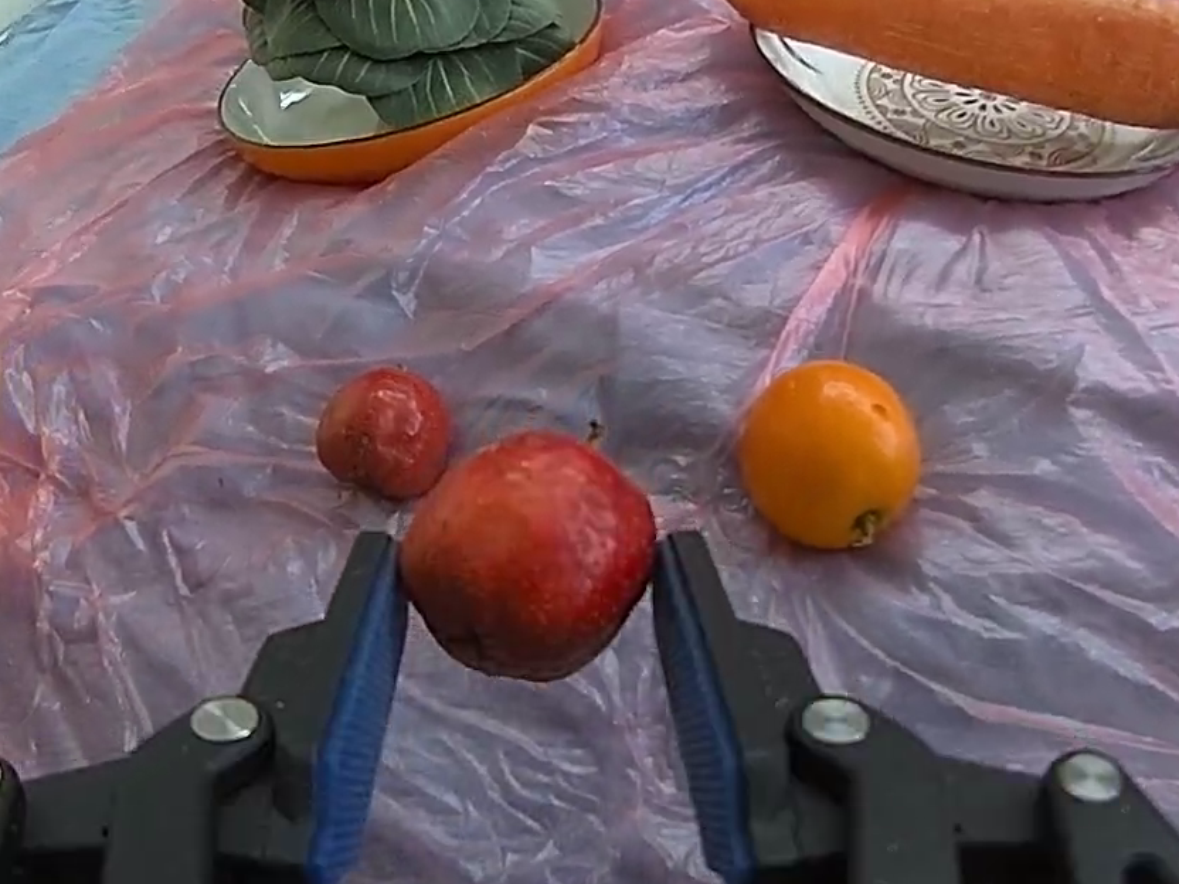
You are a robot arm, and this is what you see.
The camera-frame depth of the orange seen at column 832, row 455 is 17.1 cm.
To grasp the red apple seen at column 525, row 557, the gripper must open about 3.0 cm.
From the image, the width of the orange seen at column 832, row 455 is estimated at 3.9 cm.
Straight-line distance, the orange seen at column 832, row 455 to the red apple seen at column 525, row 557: 9.1 cm.
